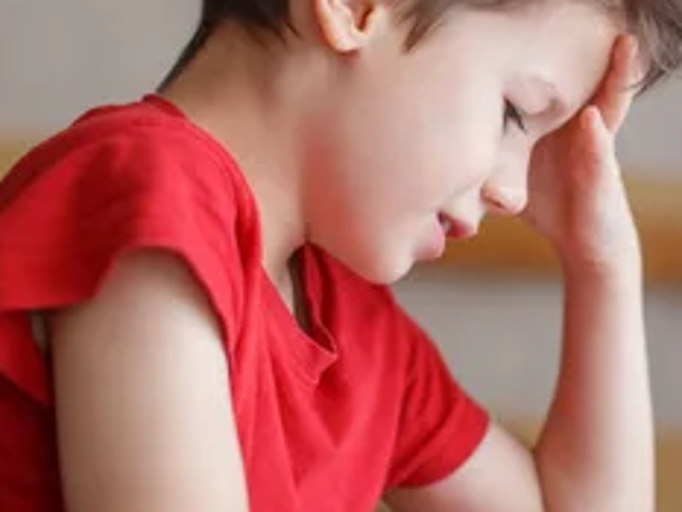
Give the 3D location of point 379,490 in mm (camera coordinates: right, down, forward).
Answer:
(22, 135, 1198)

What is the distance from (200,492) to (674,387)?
1.24 meters

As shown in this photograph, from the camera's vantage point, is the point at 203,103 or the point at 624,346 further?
the point at 624,346

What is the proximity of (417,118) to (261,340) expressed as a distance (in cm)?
14

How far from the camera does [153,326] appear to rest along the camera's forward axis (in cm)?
84

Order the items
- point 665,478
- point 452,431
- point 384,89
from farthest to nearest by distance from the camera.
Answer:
point 665,478 > point 452,431 > point 384,89

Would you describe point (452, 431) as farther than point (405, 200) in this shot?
Yes

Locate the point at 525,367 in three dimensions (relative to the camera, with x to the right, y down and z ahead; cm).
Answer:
(18, 11, 206)

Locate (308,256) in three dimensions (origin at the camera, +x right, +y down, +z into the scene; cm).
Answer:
(-2, 0, 120)

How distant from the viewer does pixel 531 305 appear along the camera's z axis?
81.2 inches

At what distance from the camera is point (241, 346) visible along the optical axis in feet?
3.16

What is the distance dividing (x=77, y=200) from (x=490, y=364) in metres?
1.21

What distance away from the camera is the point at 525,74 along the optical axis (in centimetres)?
104

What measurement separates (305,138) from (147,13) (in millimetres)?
1151

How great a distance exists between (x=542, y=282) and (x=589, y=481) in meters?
0.80

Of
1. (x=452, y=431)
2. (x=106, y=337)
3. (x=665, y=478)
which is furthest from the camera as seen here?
(x=665, y=478)

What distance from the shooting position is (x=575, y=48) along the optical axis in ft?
3.50

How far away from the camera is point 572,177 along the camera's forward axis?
4.14ft

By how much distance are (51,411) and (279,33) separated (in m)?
0.24

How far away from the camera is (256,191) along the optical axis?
1.06m

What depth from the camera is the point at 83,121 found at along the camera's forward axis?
3.26 ft

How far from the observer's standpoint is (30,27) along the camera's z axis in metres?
2.20

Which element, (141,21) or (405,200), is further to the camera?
(141,21)
